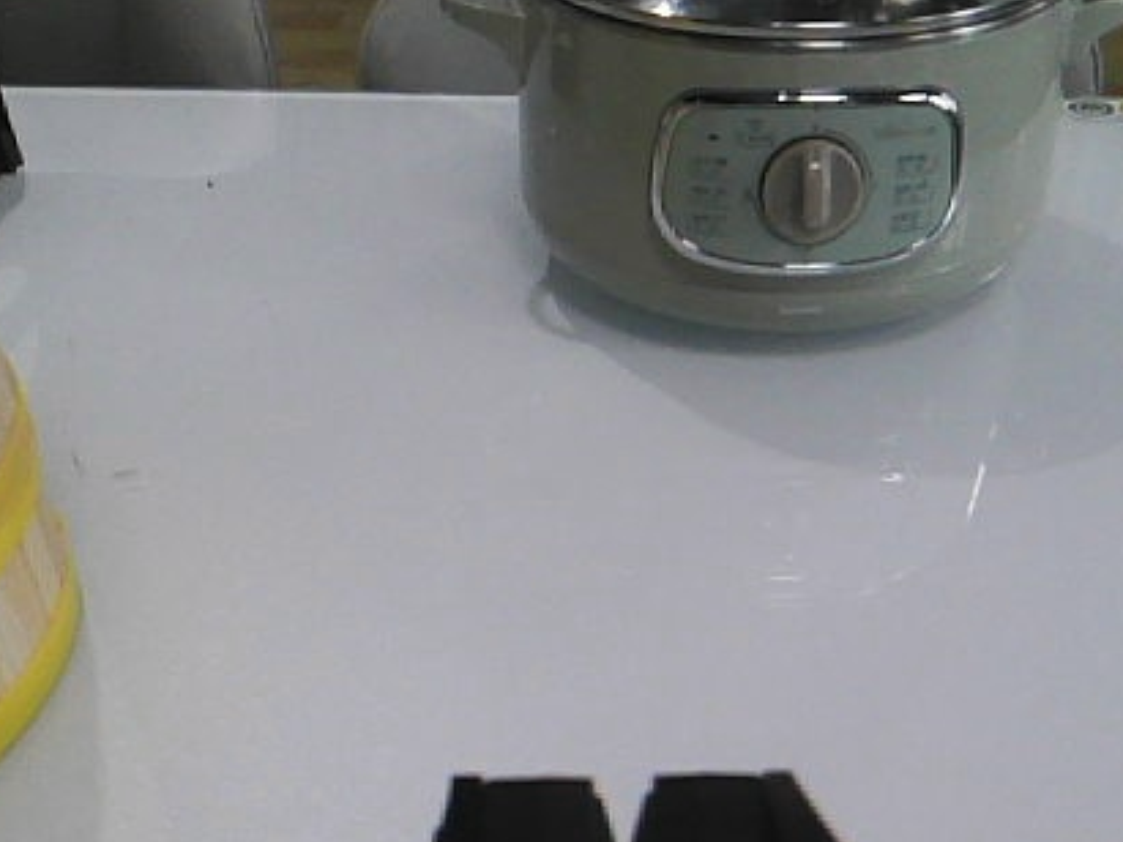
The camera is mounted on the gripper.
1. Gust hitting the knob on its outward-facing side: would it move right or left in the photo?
left
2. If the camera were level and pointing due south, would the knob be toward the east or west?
west
